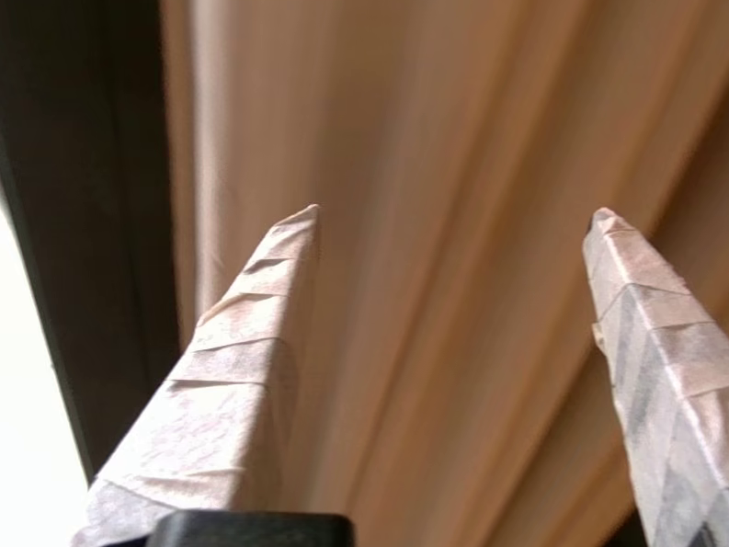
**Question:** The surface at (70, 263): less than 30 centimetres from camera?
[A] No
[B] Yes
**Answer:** [A] No

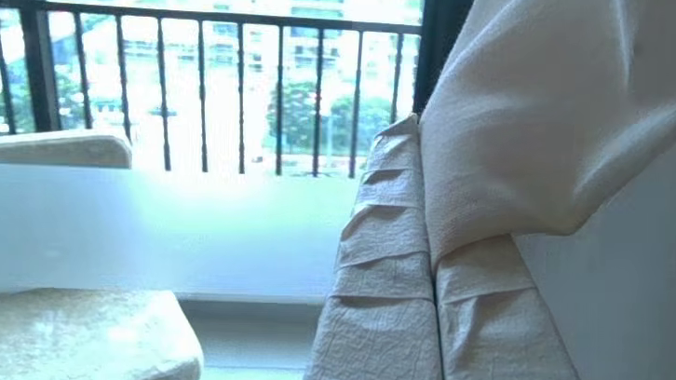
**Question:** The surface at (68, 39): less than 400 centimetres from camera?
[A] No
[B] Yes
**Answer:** [B] Yes

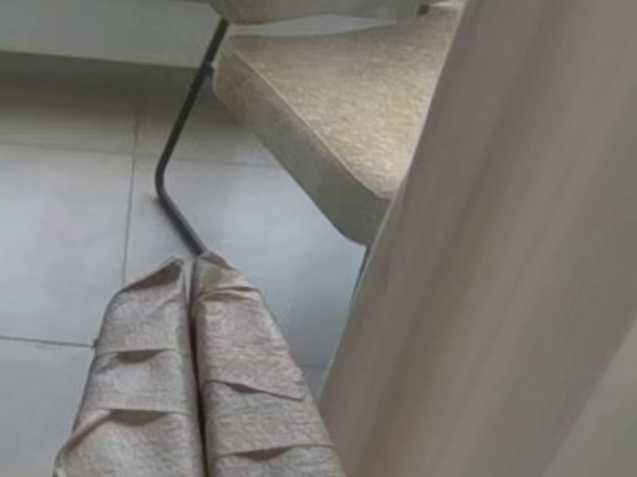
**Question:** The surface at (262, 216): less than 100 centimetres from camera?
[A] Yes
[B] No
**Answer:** [B] No

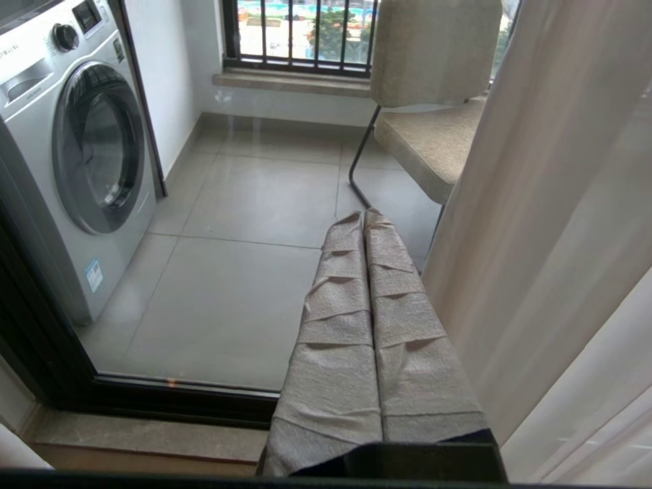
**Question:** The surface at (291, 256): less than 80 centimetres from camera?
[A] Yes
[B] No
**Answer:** [B] No

